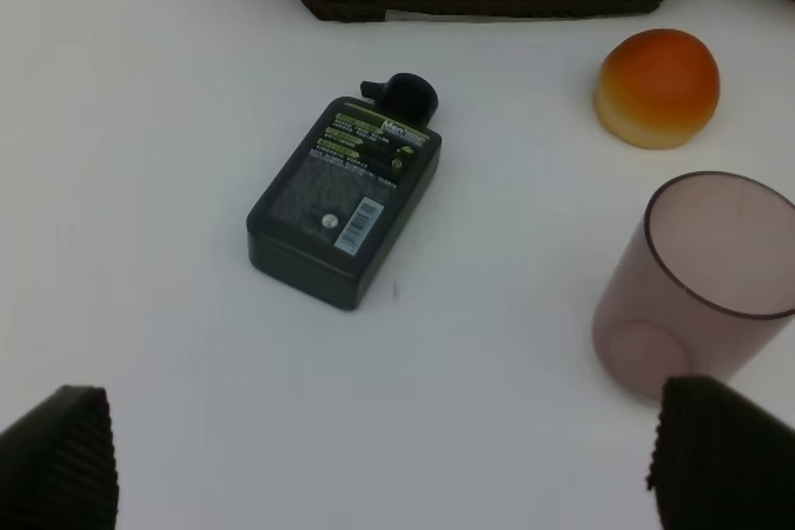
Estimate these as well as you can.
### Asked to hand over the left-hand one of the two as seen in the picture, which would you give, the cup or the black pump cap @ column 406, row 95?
The black pump cap.

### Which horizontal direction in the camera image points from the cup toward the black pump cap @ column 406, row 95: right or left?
Left.

